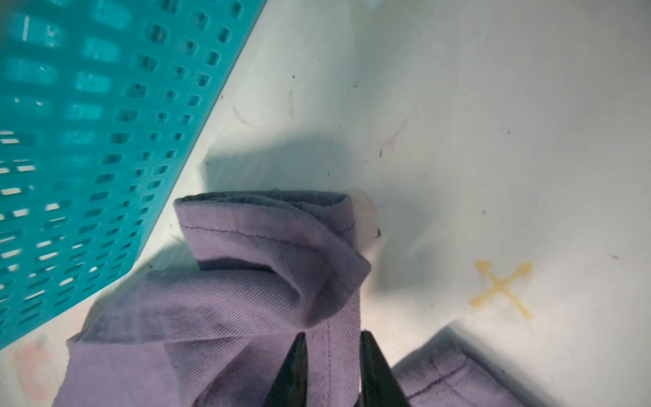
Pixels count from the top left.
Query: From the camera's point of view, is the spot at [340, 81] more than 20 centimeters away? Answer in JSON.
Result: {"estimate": false}
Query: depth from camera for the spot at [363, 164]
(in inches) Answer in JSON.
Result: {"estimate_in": 4.1}
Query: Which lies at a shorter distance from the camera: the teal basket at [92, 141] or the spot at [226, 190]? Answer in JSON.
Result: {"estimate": "teal basket at [92, 141]"}
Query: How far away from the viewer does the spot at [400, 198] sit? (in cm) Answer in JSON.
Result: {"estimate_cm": 10.1}
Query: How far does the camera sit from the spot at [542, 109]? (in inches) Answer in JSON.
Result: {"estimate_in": 3.1}
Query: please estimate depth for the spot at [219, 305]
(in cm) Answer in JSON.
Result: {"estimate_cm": 11.6}
